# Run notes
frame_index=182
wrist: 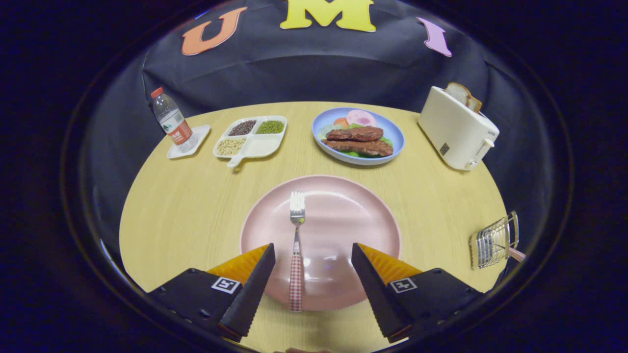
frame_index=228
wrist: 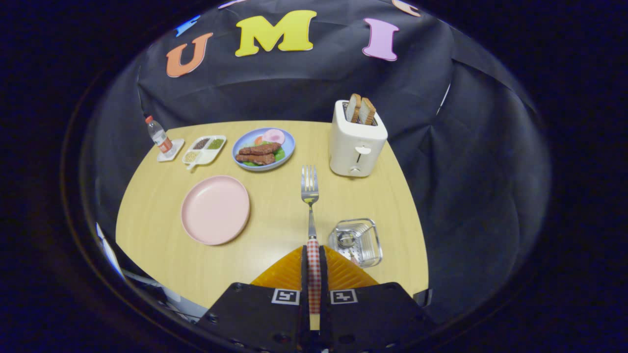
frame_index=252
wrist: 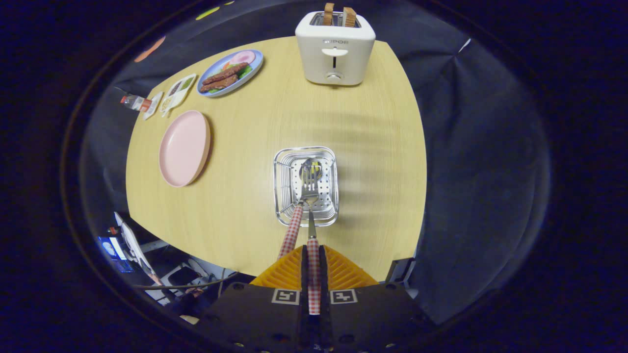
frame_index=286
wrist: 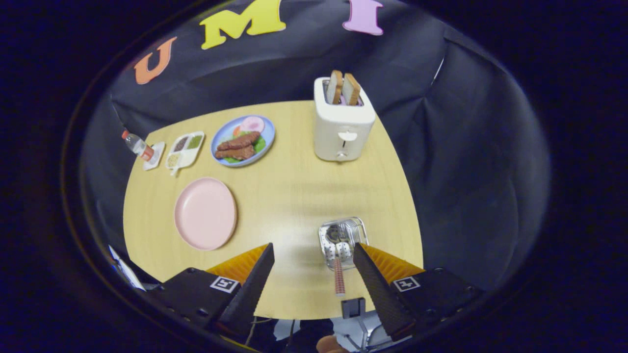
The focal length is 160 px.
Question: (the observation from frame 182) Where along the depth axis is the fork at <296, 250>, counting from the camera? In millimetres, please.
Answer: The estimated depth of the fork at <296, 250> from the camera is 176 mm.

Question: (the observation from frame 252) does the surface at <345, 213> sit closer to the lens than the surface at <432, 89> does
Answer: Yep.

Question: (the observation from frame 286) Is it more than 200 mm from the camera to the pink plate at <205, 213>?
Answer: Yep.

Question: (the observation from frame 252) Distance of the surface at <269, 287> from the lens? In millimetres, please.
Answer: The distance from the camera to the surface at <269, 287> is 65 mm.

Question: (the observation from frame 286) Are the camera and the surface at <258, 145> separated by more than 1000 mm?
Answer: Nope.

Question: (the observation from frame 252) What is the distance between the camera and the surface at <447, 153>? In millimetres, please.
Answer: The depth of the surface at <447, 153> is 613 mm.

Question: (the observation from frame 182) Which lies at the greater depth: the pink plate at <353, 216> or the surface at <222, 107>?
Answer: Comparing the surface at <222, 107> and the pink plate at <353, 216>, the more distant object is the surface at <222, 107>.

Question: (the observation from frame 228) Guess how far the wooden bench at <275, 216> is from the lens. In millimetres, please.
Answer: The wooden bench at <275, 216> appears at a camera distance of 358 mm.

